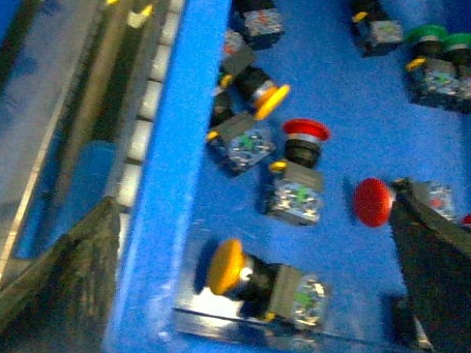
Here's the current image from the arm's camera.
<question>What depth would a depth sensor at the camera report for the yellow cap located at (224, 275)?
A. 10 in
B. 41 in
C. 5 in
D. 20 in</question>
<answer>A</answer>
